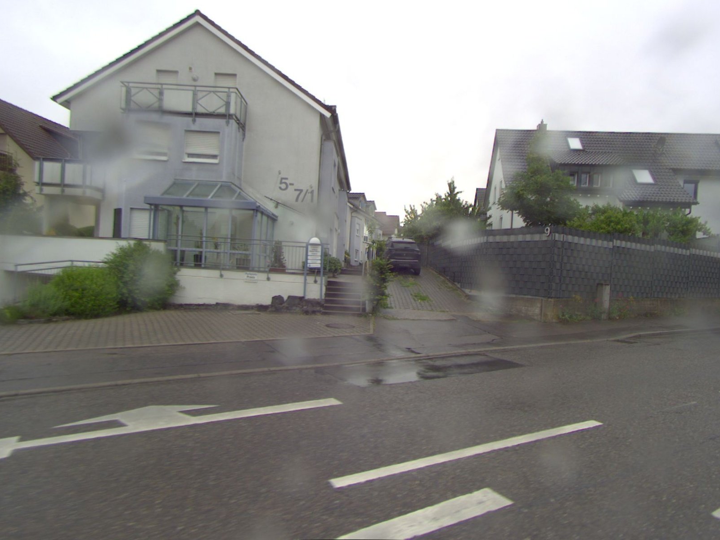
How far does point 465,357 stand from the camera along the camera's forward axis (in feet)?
26.2

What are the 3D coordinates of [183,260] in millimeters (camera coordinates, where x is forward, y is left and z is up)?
(16542, 6619, 338)

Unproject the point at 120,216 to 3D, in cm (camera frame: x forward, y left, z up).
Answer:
(1626, 882, 191)

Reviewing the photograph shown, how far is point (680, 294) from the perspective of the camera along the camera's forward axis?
56.2 ft

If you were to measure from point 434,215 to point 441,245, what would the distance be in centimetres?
354

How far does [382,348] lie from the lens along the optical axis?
1282cm

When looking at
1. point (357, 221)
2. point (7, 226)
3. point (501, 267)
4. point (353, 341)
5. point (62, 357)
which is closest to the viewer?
point (62, 357)

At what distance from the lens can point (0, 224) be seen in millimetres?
16806

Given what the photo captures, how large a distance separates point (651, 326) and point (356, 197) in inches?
1525

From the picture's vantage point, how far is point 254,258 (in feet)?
51.1

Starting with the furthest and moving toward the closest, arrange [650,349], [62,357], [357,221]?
[357,221], [650,349], [62,357]

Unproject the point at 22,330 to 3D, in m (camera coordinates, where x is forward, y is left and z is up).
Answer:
(8.48, 6.53, -1.13)

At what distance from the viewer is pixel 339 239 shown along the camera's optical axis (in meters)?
30.4

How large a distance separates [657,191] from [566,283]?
1801cm

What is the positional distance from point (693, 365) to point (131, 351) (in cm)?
957

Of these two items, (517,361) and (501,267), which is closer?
(517,361)

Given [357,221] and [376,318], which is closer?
[376,318]

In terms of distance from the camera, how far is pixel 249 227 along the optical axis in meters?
14.8

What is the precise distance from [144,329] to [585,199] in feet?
87.9

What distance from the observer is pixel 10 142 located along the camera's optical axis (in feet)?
87.5

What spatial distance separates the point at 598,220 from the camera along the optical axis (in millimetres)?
24191

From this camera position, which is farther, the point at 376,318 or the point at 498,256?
the point at 498,256

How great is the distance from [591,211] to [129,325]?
84.2ft
